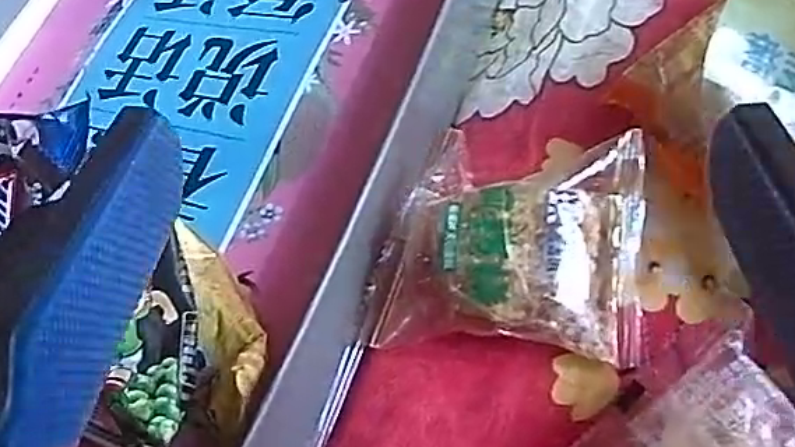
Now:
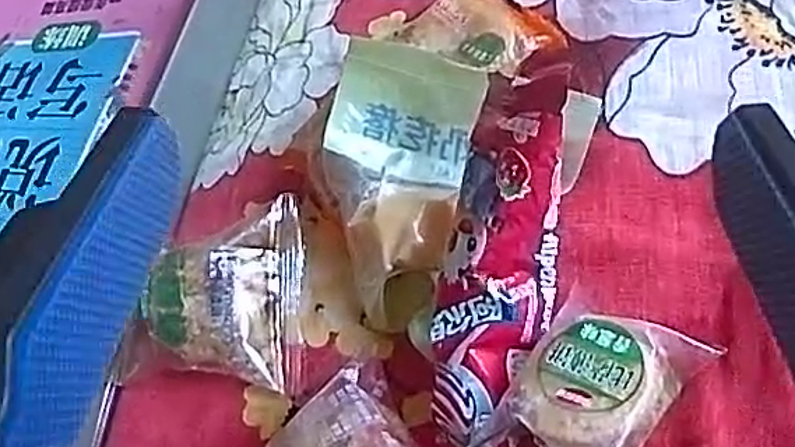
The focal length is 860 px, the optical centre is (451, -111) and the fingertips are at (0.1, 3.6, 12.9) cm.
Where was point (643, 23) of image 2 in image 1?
out of view
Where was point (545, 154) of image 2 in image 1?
out of view
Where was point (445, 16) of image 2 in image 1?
out of view
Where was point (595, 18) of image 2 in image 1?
out of view
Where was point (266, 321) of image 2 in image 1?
[605, 279]
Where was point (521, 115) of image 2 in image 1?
out of view
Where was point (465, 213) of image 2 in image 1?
out of view
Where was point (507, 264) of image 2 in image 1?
out of view
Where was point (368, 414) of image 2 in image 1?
[770, 390]
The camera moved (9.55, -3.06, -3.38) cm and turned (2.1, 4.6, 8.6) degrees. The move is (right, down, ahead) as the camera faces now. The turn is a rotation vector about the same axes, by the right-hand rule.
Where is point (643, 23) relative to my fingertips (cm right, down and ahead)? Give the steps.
Match in image 1: out of view, so can't triangulate
Depth by eye ≈ 27.3 cm
Right of the camera ≈ 6.3 cm
Down from the camera ≈ 4.3 cm
Offset = (right, down, depth) - fingertips = (6.3, 4.3, 27.3) - (0.1, 3.6, 12.9) = (6.2, 0.7, 14.4) cm
If I closed now, would that point be between the fingertips? no
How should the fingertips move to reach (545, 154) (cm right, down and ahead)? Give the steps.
Match in image 1: out of view, so can't triangulate
Depth by eye ≈ 20.9 cm
Right of the camera ≈ 2.4 cm
Down from the camera ≈ 6.7 cm
Offset = (right, down, depth) - fingertips = (2.4, 6.7, 20.9) - (0.1, 3.6, 12.9) = (2.3, 3.1, 8.0) cm
If I closed now, would that point be between the fingertips? no
